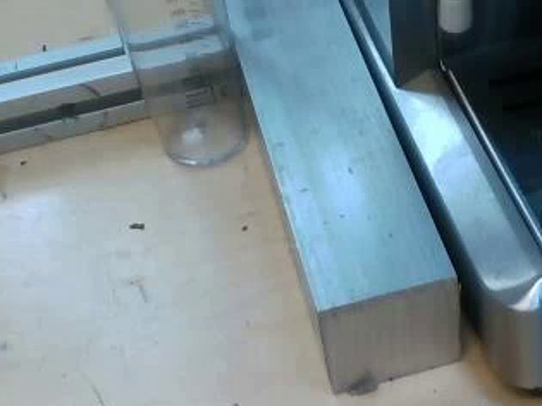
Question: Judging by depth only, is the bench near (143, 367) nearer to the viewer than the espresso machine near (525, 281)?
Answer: no

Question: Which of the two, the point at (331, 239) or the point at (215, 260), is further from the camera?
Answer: point at (215, 260)

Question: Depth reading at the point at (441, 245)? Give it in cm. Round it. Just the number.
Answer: 37

